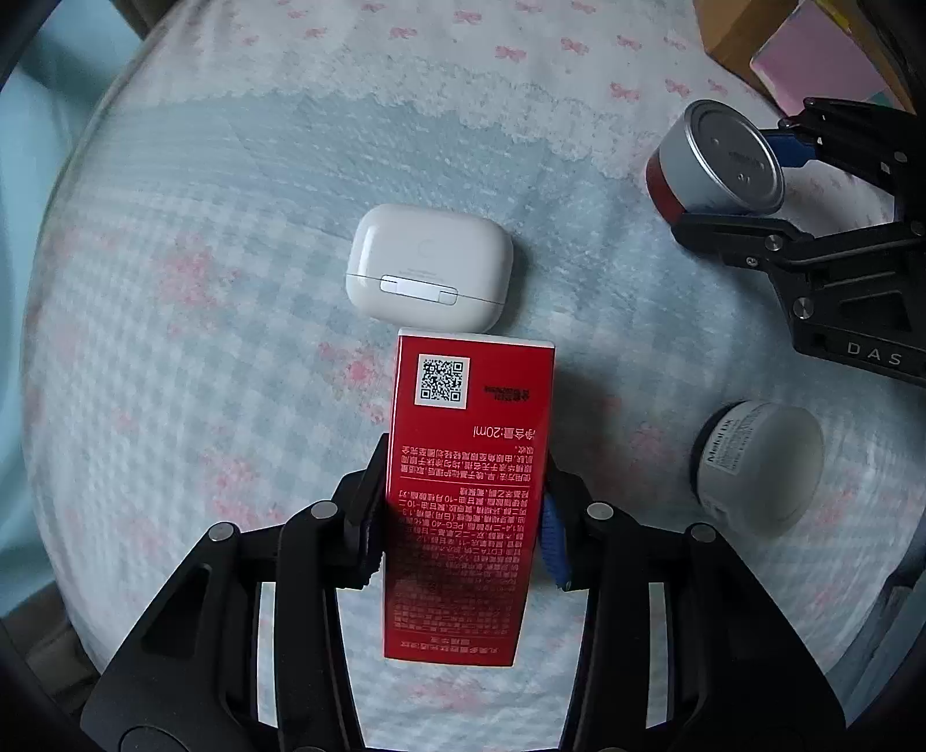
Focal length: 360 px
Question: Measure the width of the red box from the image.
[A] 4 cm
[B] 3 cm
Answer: A

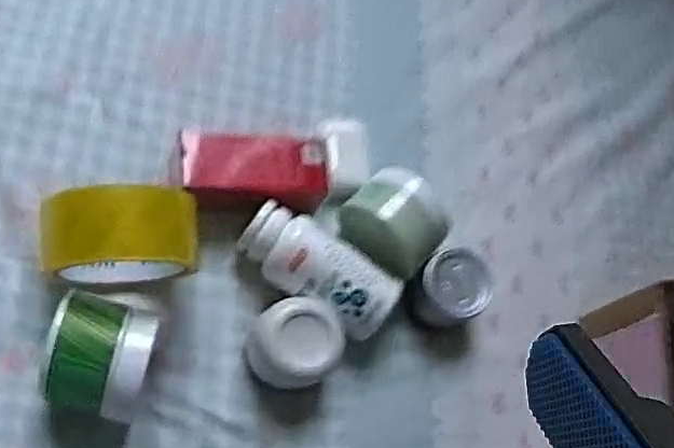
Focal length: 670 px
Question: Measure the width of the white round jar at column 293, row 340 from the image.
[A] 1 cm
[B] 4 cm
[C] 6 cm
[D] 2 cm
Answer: C

